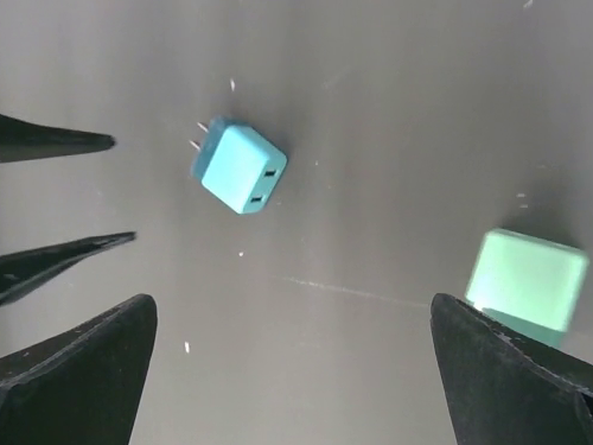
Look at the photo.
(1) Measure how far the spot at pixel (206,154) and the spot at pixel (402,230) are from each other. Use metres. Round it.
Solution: Around 0.13 m.
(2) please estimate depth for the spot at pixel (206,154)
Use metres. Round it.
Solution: Around 0.29 m.
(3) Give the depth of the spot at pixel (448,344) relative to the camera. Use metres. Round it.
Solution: Around 0.13 m.
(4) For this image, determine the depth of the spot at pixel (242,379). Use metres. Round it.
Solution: Around 0.31 m.
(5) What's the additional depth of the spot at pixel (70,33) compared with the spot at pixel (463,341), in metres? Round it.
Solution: Around 0.26 m.
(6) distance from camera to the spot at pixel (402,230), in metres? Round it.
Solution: Around 0.25 m.
